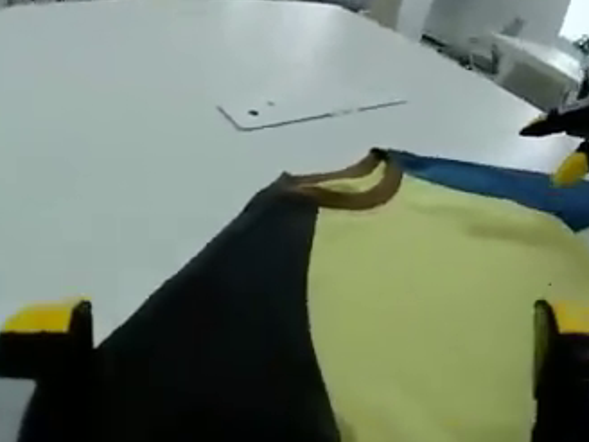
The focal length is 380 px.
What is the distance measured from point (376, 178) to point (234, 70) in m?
0.270

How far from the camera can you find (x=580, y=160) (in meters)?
0.319

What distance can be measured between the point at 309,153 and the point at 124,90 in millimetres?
229

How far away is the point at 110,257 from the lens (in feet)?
0.759

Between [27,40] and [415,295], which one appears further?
[27,40]

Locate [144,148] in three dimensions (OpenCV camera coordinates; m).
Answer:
(-0.138, -0.062, 0.324)

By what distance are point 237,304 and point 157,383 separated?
7.2 centimetres

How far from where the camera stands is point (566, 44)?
3.318 m

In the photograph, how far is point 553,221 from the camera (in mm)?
344

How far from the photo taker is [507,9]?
145.16 inches

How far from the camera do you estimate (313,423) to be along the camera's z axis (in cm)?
17.6

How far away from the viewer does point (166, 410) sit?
0.168 metres

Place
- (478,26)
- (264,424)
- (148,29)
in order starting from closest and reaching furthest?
(264,424) → (148,29) → (478,26)

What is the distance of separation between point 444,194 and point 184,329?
0.920 ft

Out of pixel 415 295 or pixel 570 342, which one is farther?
pixel 415 295

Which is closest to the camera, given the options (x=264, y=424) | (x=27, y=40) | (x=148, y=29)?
(x=264, y=424)

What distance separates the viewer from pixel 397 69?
26.75 inches

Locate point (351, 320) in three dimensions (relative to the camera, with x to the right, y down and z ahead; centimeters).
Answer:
(3.5, 6.4, 23.4)

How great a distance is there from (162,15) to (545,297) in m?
0.772

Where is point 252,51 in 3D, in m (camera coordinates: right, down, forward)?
(-0.072, -0.275, 0.573)

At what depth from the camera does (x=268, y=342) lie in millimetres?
212

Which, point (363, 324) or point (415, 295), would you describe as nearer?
point (363, 324)

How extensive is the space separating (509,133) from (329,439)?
584mm
